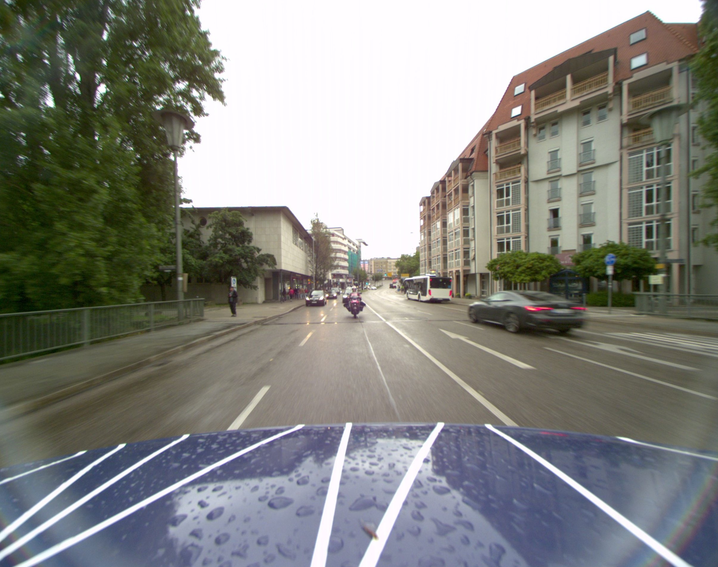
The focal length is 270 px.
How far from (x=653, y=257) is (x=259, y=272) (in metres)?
31.5

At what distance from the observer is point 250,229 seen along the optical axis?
27029mm

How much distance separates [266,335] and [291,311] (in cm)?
1029

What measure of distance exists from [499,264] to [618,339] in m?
19.4

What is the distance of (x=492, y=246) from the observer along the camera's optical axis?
30301mm

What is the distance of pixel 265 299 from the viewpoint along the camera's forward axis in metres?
28.8

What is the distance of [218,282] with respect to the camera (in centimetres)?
2631

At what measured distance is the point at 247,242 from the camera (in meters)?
27.1

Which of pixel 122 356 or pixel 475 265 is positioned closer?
pixel 122 356

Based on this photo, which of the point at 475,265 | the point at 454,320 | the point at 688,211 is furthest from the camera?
the point at 475,265

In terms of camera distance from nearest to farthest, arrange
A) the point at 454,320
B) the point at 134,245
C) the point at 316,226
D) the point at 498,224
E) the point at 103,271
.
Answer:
the point at 103,271, the point at 134,245, the point at 454,320, the point at 498,224, the point at 316,226

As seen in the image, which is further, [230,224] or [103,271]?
[230,224]

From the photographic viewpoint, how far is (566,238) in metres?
26.1

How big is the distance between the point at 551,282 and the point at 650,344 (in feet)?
62.4

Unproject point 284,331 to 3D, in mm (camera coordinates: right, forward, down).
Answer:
(-2981, 10588, 1906)

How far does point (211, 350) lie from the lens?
24.9 ft

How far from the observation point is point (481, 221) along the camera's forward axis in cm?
3399

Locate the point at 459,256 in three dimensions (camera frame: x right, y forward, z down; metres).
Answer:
(13.29, 36.84, -3.60)

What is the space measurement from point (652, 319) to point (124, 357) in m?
19.0

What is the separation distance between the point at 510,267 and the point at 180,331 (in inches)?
970

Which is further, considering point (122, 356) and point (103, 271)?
point (103, 271)

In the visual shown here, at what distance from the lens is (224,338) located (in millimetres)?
9137

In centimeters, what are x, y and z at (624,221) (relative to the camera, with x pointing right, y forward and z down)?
(2113, 2263, -496)
